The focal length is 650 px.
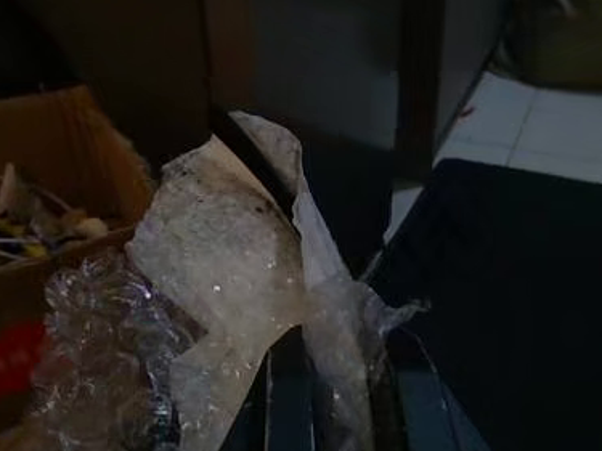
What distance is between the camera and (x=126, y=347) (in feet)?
0.461

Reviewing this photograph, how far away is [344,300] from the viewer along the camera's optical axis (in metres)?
0.101

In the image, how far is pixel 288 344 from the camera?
3.62 inches

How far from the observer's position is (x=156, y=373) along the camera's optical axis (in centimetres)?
13.4

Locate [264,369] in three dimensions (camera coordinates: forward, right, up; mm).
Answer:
(85, -5, -19)

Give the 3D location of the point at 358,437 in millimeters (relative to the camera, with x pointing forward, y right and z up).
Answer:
(85, 8, -28)

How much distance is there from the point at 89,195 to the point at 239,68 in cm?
24.7

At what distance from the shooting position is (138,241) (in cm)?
13.7

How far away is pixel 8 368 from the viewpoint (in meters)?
0.543

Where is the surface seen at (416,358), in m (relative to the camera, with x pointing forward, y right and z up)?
(0.089, 0.016, -0.018)

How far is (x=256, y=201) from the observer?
13.3 cm

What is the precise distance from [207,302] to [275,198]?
0.025 metres

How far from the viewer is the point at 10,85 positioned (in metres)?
0.830

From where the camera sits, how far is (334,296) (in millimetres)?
102
